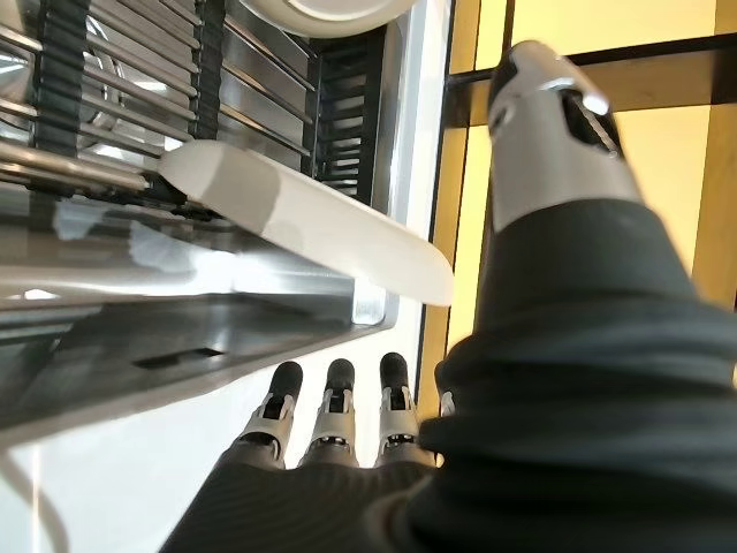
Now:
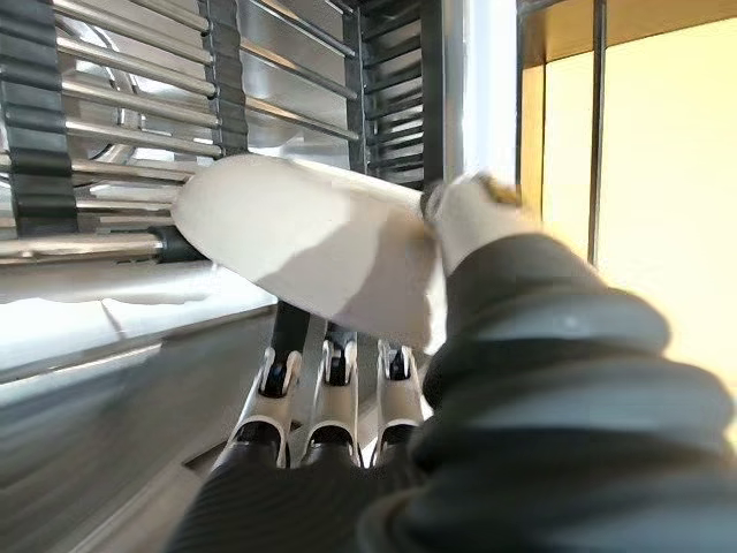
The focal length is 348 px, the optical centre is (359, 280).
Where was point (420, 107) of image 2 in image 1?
[359, 140]
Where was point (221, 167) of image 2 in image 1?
[198, 143]
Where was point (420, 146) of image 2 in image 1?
[356, 170]
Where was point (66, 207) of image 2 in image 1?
[68, 154]
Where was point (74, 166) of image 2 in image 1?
[80, 126]
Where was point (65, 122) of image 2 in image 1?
[80, 93]
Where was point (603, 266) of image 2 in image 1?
hidden
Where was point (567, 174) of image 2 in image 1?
[473, 213]
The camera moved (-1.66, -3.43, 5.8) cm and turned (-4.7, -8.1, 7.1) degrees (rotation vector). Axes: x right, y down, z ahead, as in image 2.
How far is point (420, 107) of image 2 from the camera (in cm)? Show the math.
Match in image 1: (359, 140)
Lens distortion: small
Corrected for the turn = (359, 140) rotated by (4.7, 8.1, -7.1) degrees = (389, 103)
Disparity in x = 389 - 420 = -31 px
Pixels from centre = 389 - 359 = 30 px
Depth = (focal length * move right - pixels from centre * move ahead) / disparity = (348 * (-1.66) - 30 * 5.8) / (-31) = (-577.68 - 174) / (-31) = -751.68 / (-31) = 24.2 cm
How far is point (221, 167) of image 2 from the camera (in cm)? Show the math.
Match in image 1: (198, 143)
Lens distortion: small
Corrected for the turn = (198, 143) rotated by (4.7, 8.1, -7.1) degrees = (233, 136)
Disparity in y = 136 - 167 = -31 px
Pixels from centre = 136 - 280 = -144 px
Depth = (focal length * move down - pixels from centre * move ahead) / disparity = (348 * (-3.43) - (-144) * 5.8) / (-31) = (-1193.64 - (-835.2)) / (-31) = -358.44 / (-31) = 11.6 cm
